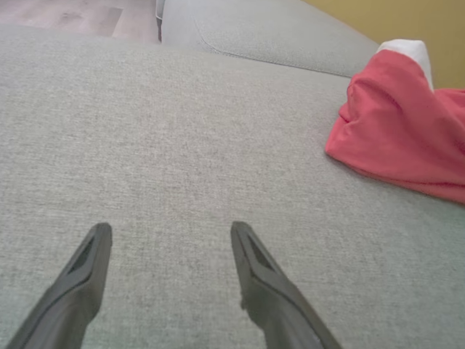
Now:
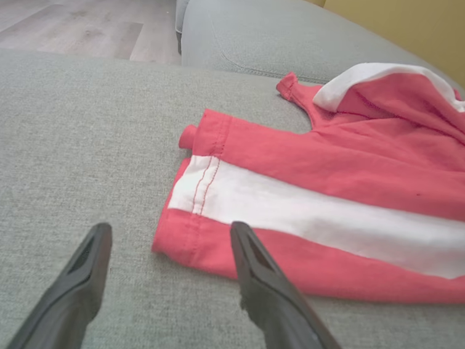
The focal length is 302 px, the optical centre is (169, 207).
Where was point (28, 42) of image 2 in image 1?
[2, 22]
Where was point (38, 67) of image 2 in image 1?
[16, 37]
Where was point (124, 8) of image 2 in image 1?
out of view
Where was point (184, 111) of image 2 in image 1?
[161, 83]
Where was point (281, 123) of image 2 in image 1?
[253, 97]
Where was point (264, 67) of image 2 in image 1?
[241, 52]
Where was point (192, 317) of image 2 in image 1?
[165, 256]
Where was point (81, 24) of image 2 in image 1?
[59, 7]
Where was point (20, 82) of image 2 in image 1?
out of view
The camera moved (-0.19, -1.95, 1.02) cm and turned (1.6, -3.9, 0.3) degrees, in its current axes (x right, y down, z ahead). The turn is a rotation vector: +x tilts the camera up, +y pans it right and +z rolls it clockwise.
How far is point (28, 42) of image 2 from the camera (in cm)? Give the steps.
Same point in image 1: (2, 22)
Lens distortion: too large to triangulate
Estimated depth ≈ 149.9 cm
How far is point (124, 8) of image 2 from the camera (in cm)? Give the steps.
Same point in image 1: out of view, so can't triangulate
Estimated depth ≈ 237.8 cm
